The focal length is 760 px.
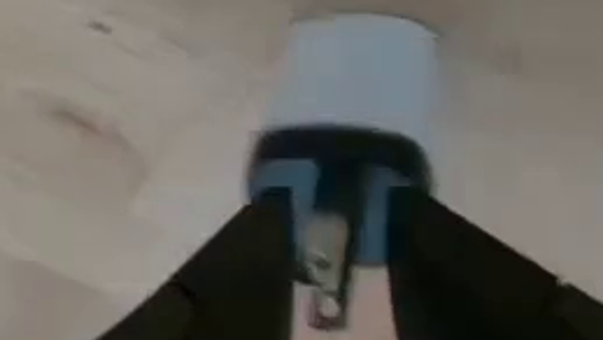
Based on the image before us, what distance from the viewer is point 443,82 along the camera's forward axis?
5.57 inches

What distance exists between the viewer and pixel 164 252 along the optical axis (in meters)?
0.206

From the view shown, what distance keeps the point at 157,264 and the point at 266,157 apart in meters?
0.106

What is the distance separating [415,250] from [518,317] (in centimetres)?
2.2

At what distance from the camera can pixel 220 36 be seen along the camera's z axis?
0.143 metres

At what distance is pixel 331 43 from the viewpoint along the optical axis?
129mm

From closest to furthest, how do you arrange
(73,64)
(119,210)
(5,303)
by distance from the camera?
1. (73,64)
2. (119,210)
3. (5,303)

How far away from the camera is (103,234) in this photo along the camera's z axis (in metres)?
0.206

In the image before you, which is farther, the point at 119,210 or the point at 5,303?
the point at 5,303

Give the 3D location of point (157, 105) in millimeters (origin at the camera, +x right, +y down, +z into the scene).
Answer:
(-31, -14, 162)

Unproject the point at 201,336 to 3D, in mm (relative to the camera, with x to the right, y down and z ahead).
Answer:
(-9, 14, 65)

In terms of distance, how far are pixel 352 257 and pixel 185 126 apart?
0.214ft

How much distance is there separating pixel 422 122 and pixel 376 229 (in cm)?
2.0

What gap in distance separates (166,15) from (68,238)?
0.306 ft

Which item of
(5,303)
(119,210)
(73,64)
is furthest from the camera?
(5,303)

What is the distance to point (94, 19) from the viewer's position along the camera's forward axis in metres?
0.146

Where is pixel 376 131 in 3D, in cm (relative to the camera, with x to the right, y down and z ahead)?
(1.1, -0.6, 11.5)

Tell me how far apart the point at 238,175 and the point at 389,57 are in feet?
0.197

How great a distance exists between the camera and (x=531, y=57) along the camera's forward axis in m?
0.133

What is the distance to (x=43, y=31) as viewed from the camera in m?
0.151

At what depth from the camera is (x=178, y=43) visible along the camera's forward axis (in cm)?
14.7
